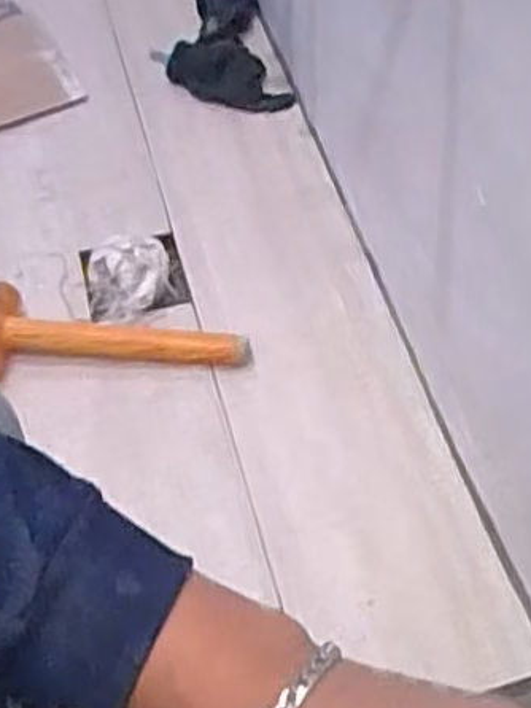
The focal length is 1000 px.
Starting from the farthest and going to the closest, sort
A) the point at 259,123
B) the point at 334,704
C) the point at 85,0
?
the point at 85,0
the point at 259,123
the point at 334,704

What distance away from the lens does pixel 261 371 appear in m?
1.01

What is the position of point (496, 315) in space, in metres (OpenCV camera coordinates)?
(0.184, -0.031, 0.786)

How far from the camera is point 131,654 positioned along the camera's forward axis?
334 millimetres

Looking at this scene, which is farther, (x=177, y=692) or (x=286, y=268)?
(x=286, y=268)

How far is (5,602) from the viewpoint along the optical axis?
1.099 ft

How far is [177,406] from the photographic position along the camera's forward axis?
990mm

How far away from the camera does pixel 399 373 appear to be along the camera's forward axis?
3.251 ft

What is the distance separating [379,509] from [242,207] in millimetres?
426

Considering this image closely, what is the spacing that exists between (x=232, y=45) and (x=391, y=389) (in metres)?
0.56

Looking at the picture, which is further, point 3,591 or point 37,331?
point 37,331

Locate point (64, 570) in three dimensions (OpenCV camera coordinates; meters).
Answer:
(-0.066, 0.070, 0.337)

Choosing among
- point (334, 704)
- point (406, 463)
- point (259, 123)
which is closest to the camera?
point (334, 704)

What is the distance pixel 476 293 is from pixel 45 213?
580 mm

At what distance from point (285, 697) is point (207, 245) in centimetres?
85.7

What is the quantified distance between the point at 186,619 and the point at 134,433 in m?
0.65

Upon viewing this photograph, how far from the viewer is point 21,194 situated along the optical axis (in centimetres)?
119.6

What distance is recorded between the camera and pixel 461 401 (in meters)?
0.90

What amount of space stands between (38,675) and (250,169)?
932mm

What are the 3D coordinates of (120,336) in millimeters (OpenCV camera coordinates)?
(-145, -19, 1010)

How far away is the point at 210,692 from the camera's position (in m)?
0.33

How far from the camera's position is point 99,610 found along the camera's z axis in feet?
1.10

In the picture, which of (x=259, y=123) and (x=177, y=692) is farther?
(x=259, y=123)
